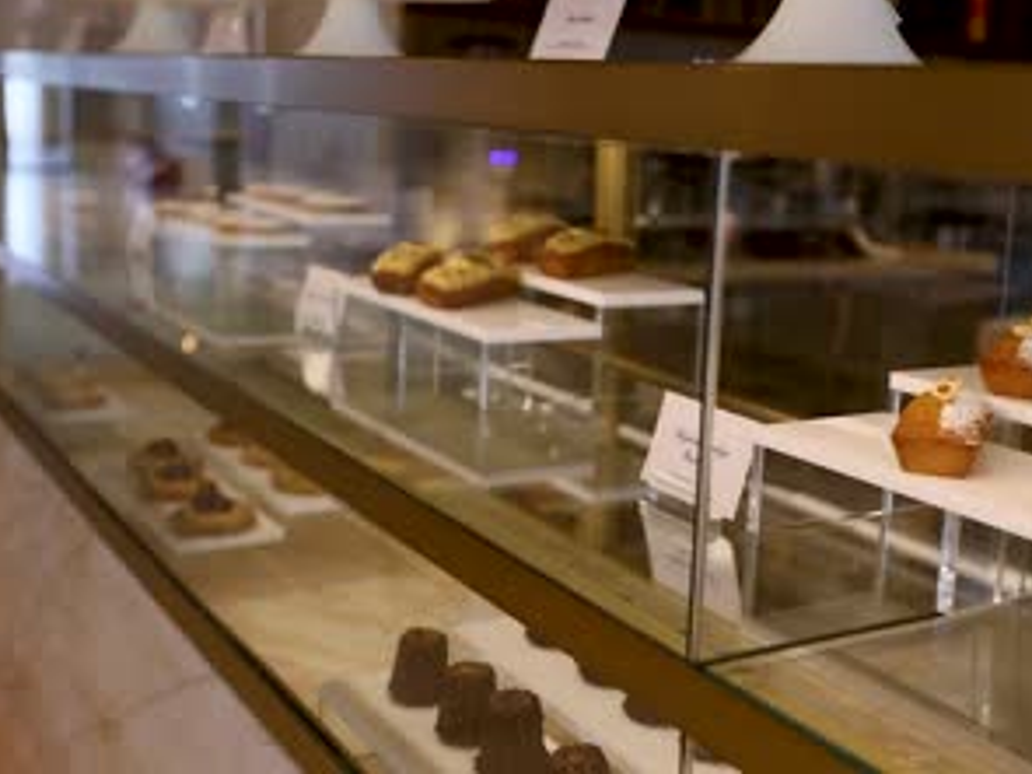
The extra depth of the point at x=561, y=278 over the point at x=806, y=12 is 0.51 metres.
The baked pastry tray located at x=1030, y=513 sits 1.36 metres from the camera.
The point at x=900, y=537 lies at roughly 1.53 metres from the camera.
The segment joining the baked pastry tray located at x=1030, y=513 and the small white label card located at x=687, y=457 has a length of 0.22 metres.
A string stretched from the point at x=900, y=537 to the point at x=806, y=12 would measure 0.38 metres.
